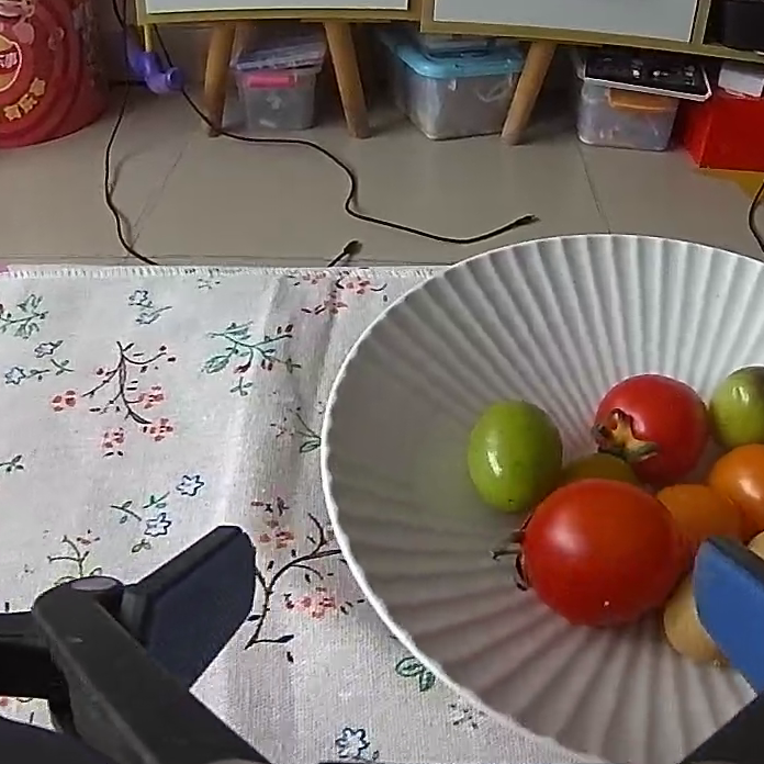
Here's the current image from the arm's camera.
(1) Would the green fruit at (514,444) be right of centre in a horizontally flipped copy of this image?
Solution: no
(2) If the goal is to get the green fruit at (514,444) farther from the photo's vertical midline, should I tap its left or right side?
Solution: left
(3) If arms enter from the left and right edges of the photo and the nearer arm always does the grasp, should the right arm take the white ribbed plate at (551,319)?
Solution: yes
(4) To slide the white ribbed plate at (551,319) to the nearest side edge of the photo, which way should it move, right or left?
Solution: right
